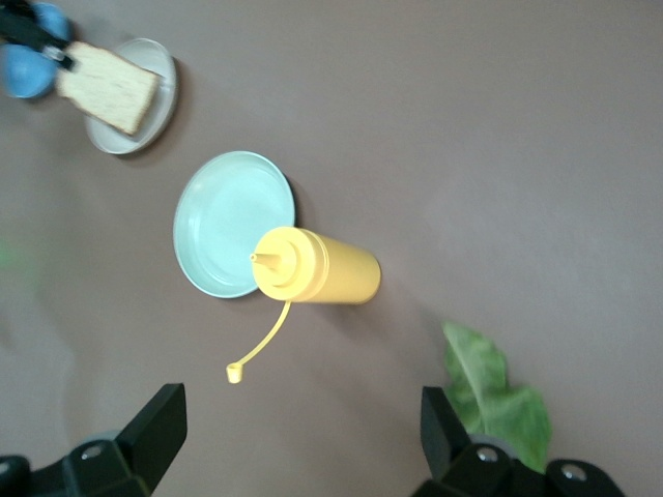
Input: Which side, left or right, should the arm veer to deliberately nudge the green lettuce leaf?
Output: right
Input: If a marble started at the green lettuce leaf and rolled straight toward the left edge of the photo, would it cross the photo's centre line?
Output: yes
